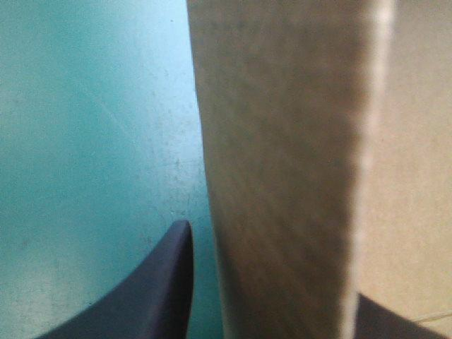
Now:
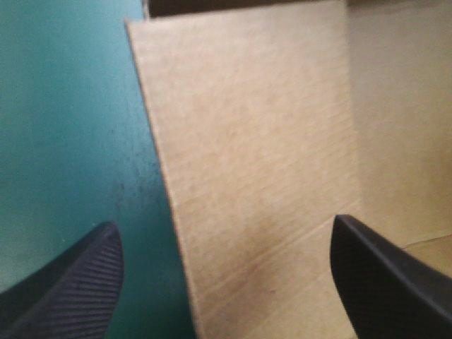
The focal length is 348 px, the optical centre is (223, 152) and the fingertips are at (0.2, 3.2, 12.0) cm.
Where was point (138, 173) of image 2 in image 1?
[167, 221]
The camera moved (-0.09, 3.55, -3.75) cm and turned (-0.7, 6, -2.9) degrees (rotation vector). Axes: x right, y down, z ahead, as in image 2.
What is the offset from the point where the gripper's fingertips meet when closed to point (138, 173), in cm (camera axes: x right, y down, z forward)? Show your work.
In image 1: (167, 221)
Lens distortion: small
Corrected for the turn = (167, 221) rotated by (0.7, -6, 2.9) degrees = (126, 214)
Disparity in y = 214 - 173 = 41 px
Pixels from centre = 214 - 152 = 62 px
Depth = (focal length · move down - pixels from centre · move ahead) / disparity = (348 · 3.55 - 62 · (-3.75)) / 41 = (1235.4 - (-232.5)) / 41 = 1467.9 / 41 = 35.8 cm
Right of the camera = (x - centre x) · depth / focal length = (138 - 223) · 35.8 / 348 = -8.7 cm
Down from the camera = (y - centre y) · depth / focal length = (173 - 152) · 35.8 / 348 = 2.2 cm
From the fingertips = (right, down, depth) - fingertips = (-8.7, 2.2, 35.8) - (0.2, 3.2, 12.0) = (-8.9, -1.0, 23.8) cm
If I closed now, would that point be between the fingertips? no
